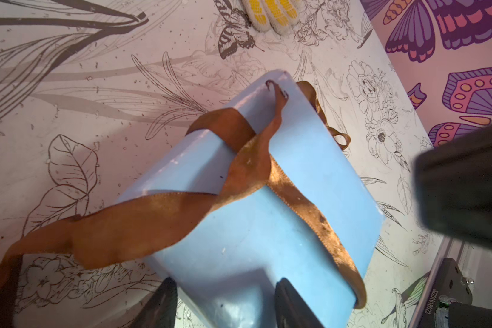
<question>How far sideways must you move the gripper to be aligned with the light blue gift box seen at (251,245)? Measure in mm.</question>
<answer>11 mm to the right.</answer>
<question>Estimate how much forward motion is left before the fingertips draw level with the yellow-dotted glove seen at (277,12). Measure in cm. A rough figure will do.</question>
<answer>27 cm.</answer>
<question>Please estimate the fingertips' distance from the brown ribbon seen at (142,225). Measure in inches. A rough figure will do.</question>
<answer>2 in.</answer>
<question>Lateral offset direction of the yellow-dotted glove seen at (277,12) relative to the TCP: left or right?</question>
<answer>Right.</answer>
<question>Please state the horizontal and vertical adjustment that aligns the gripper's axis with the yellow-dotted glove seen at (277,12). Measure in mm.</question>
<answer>67 mm to the right, then 149 mm up.</answer>
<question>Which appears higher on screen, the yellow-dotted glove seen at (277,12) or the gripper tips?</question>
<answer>The yellow-dotted glove seen at (277,12).</answer>
